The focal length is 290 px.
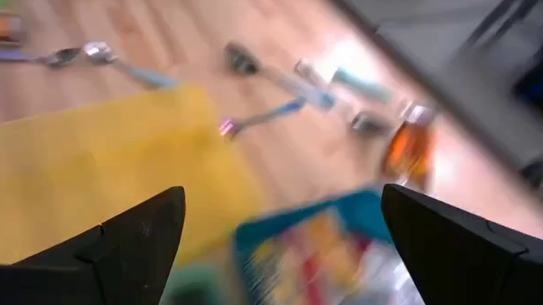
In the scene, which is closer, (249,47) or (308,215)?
(308,215)

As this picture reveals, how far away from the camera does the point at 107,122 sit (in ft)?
1.232

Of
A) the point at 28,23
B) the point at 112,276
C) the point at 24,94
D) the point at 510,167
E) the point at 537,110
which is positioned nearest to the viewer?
the point at 112,276

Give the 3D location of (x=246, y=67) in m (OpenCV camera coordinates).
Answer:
(-0.042, -0.141, 0.484)

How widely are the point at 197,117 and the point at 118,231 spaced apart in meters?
0.359

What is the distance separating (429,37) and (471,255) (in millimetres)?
2988

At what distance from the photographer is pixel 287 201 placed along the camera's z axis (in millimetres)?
378

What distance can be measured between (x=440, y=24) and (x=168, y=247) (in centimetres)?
330.3

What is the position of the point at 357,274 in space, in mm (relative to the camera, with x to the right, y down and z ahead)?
(78, 112, 271)

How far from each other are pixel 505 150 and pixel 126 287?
63.4 cm

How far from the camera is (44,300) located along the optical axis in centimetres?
4.7

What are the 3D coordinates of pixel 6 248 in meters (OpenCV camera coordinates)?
(-0.255, 0.093, 0.274)

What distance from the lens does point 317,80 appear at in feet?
1.713

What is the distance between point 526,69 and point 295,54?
2895mm

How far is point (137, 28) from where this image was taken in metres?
0.486

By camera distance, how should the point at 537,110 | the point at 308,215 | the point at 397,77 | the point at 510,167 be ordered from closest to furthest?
the point at 308,215 < the point at 510,167 < the point at 397,77 < the point at 537,110

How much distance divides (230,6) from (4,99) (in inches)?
16.14

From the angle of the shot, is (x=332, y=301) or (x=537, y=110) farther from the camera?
(x=537, y=110)

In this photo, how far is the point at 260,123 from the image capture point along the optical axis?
0.438 meters

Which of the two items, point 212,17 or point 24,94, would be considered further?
point 212,17

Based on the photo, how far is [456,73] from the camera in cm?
233.5

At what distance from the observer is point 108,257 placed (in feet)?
0.206

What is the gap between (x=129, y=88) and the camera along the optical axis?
414mm
